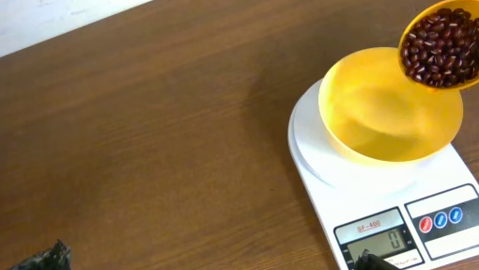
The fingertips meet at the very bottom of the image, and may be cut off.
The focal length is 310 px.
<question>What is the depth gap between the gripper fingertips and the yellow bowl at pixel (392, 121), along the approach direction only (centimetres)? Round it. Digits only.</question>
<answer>22</answer>
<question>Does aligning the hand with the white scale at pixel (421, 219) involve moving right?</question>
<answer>Yes</answer>
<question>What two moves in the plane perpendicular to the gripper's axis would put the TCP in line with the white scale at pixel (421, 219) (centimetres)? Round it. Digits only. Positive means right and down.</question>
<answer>20, 11</answer>
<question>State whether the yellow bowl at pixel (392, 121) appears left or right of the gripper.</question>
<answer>right</answer>
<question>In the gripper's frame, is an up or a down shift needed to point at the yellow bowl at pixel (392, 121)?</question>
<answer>down</answer>
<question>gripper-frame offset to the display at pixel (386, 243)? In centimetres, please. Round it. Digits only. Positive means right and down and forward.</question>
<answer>16, 13, 16</answer>
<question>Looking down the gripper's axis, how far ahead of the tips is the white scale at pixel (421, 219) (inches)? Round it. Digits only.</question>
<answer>7</answer>
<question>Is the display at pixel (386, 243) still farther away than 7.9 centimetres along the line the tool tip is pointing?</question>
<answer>Yes</answer>
